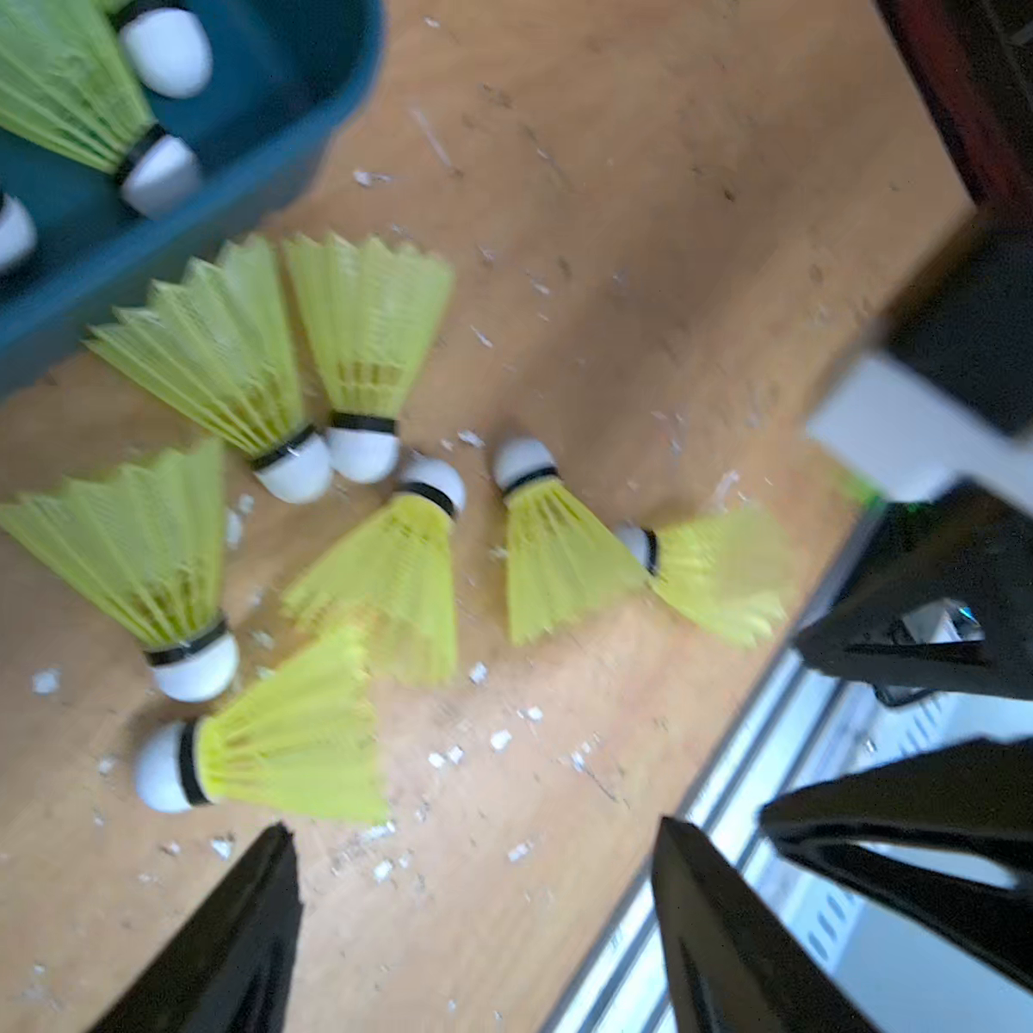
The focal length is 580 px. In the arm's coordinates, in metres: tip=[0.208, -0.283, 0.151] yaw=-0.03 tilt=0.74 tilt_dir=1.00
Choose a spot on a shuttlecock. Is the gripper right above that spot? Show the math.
Shuttlecock: at (129, 535)
Spot straight below the gripper: (320, 725)
Offset right in the picture ≈ -0.060 m
Offset up in the picture ≈ 0.057 m
Picture right, in the arm's axes = (cos(yaw), sin(yaw)) = (cos(-0.03), sin(-0.03)) = (1.000, -0.030)
Picture up, in the arm's axes = (-sin(yaw), cos(yaw)) = (0.030, 1.000)
Move = offset right * picture right + offset up * picture up = -0.060 * (1.000, -0.030) + 0.057 * (0.030, 1.000) = (-0.058, 0.059) m
New position = tip + move = (0.208, -0.283) + (-0.058, 0.059) = (0.150, -0.224) m
Length of the move = sqrt((-0.058)^2 + 0.059^2) = 0.083 m
Lined up (within 0.02 m)? 0.083 >= 0.02, so no
